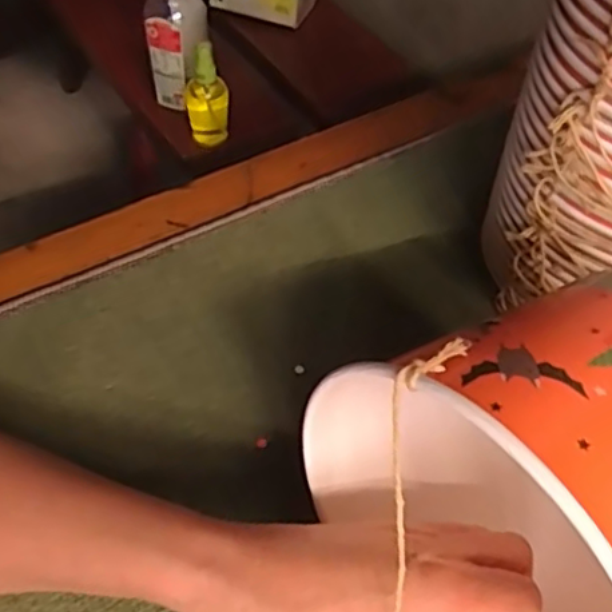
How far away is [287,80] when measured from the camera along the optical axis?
104.7 centimetres

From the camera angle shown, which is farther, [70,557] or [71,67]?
[71,67]

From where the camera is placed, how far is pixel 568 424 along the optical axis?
0.224m

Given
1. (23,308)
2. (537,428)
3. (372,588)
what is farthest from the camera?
(23,308)

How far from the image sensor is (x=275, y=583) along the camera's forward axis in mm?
270

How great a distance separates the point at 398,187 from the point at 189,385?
0.203 m

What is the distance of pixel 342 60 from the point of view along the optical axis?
102.4cm

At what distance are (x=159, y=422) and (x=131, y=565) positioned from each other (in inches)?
4.75

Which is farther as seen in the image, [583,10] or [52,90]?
[52,90]

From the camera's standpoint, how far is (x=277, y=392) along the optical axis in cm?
40.3

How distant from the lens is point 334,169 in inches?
20.76

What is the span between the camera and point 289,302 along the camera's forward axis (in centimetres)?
44.2

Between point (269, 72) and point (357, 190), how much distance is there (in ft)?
1.905

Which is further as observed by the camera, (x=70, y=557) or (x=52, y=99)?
(x=52, y=99)

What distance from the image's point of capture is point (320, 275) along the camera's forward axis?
0.456 meters

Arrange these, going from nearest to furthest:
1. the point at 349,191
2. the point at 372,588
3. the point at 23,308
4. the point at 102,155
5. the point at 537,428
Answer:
the point at 537,428 → the point at 372,588 → the point at 23,308 → the point at 349,191 → the point at 102,155

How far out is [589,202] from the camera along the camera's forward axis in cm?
35.6

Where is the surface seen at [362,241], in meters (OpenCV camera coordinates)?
(0.036, -0.042, 0.474)

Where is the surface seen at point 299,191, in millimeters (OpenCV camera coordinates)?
(-4, -78, 507)

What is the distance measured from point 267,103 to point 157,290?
0.606 metres

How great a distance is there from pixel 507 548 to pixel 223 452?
14.8cm

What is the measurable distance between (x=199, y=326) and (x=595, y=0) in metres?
0.261

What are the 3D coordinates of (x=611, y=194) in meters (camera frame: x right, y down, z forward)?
(0.145, -0.053, 0.347)
